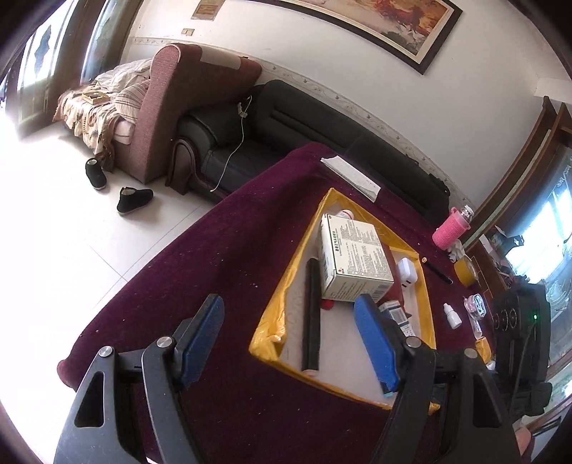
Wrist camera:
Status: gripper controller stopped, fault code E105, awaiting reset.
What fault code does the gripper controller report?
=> E105
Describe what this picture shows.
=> A black gripper reaches over a basket of assorted items on a table with a dark purple cover, in a room with white floor tiles.
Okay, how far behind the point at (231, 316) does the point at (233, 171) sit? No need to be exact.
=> Depth difference is 93 cm.
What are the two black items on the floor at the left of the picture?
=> A pair of shoes
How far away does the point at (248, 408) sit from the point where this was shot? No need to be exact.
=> That's 13 cm.
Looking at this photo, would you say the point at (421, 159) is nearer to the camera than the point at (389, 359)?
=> no
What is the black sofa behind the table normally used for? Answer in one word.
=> Sitting
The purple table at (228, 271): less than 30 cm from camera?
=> yes
